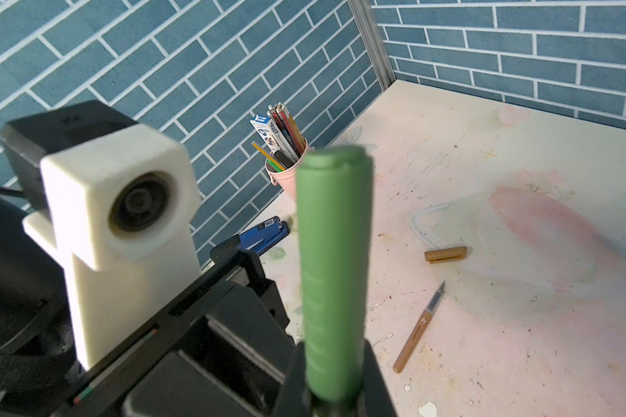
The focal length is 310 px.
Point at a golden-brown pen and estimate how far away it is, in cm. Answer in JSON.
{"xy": [425, 317], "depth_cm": 41.1}
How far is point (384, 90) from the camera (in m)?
0.843
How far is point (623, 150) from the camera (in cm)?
43.7
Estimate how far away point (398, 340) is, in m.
0.415
